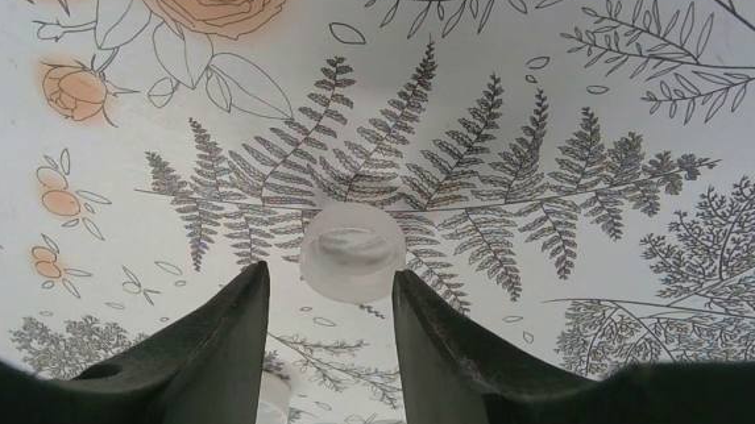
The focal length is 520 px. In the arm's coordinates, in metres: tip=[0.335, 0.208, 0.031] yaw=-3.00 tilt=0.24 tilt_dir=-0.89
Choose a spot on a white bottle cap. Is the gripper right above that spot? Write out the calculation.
White bottle cap: at (355, 244)
Going straight down, the gripper lands at: (337, 237)
Gap right in the image ≈ 0.006 m
Gap up in the image ≈ -0.004 m
Image right, in the arm's axes = (cos(yaw), sin(yaw)) = (cos(-3.00), sin(-3.00)) = (-0.990, -0.141)
Image up, in the arm's axes = (-sin(yaw), cos(yaw)) = (0.141, -0.990)
Move = gap right × image right + gap up × image up = 0.006 × (-0.990, -0.141) + (-0.004) × (0.141, -0.990) = (-0.007, 0.003) m
Goal = tip + move = (0.335, 0.208) + (-0.007, 0.003) = (0.328, 0.211) m
Distance to move = √((-0.007)² + 0.003²) = 0.008 m
Lined up (within 0.02 m)? 0.008 < 0.02, so yes
